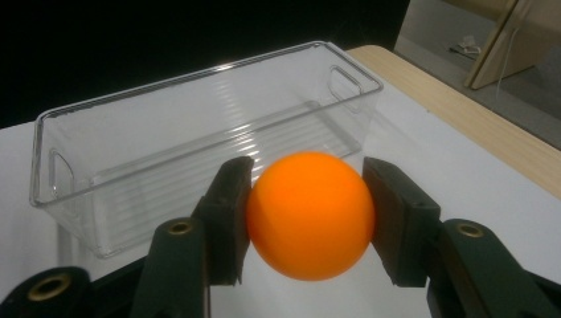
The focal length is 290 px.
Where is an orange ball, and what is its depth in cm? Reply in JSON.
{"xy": [310, 206], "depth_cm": 7.3}
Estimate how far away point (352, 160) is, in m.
0.28
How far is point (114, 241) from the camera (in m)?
0.22
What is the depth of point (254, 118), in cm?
32.1
